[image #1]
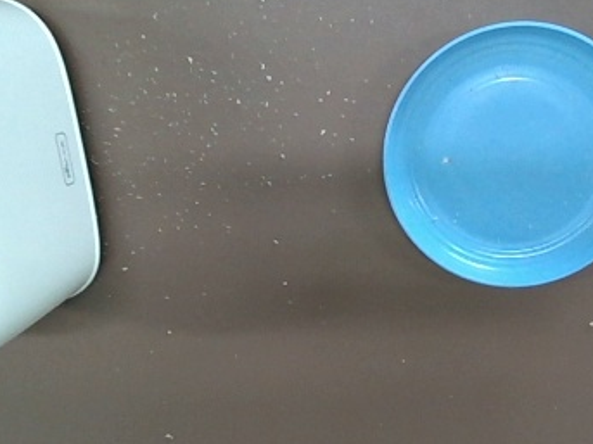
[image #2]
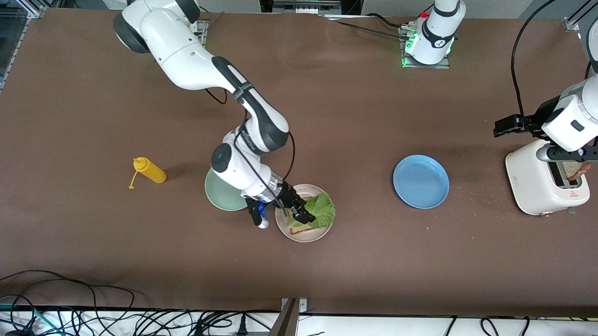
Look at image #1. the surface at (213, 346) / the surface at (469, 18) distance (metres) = 0.336
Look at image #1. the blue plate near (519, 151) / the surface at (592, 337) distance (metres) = 0.174
